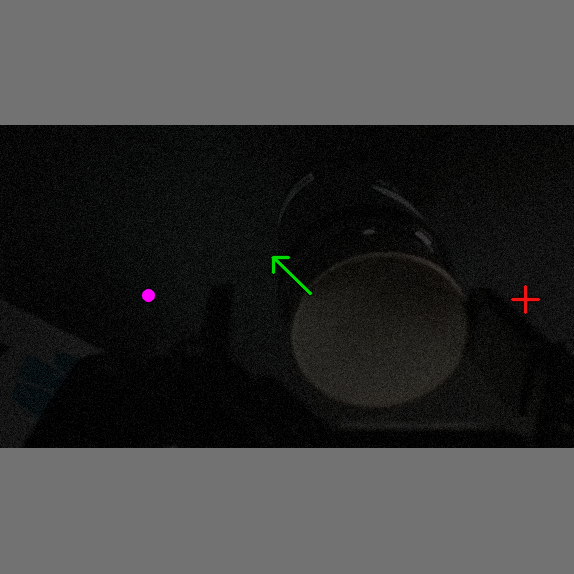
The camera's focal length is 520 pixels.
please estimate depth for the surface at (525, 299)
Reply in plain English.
The estimated depth of the surface at (525, 299) from the camera is 29.1 centimetres.
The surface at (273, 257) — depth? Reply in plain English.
The estimated depth of the surface at (273, 257) from the camera is 27.8 centimetres.
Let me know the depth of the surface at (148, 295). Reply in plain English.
The surface at (148, 295) has a depth from the camera of 28.7 centimetres.
